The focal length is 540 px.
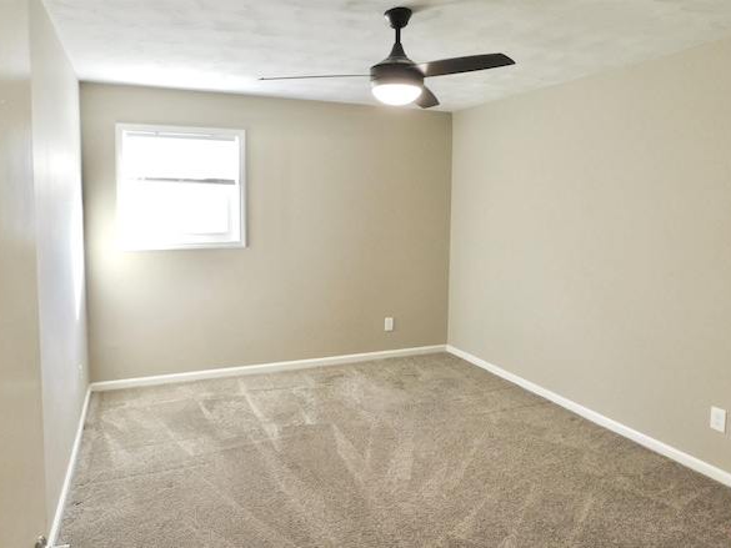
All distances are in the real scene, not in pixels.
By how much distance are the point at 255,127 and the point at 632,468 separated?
12.2ft

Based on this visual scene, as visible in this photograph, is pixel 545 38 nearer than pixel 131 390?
Yes

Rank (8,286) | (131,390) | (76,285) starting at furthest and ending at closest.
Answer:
1. (131,390)
2. (76,285)
3. (8,286)

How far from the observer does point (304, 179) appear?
15.6 ft

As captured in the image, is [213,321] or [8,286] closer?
[8,286]

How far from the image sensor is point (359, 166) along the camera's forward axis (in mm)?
4929

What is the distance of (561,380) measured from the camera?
4076mm

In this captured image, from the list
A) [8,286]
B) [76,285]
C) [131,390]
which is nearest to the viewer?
[8,286]

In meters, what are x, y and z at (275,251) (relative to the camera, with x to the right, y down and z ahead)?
(-0.79, -0.20, 4.72)

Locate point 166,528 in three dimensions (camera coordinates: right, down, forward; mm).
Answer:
(-921, 1181, 2485)

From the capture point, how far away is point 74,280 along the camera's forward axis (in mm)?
3400

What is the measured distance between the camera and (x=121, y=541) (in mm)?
2387

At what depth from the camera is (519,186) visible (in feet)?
14.5

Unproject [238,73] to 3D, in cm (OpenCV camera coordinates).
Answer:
(-89, -140, 373)

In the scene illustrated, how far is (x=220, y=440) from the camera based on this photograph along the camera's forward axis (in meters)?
3.41

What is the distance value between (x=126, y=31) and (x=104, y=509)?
248 centimetres

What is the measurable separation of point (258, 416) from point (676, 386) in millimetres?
2689

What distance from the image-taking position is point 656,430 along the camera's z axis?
131 inches

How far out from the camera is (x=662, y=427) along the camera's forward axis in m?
3.29

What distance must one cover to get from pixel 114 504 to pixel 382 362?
9.28 ft

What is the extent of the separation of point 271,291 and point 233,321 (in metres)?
0.42

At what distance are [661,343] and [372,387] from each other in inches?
84.2

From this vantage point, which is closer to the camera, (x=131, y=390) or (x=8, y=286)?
(x=8, y=286)
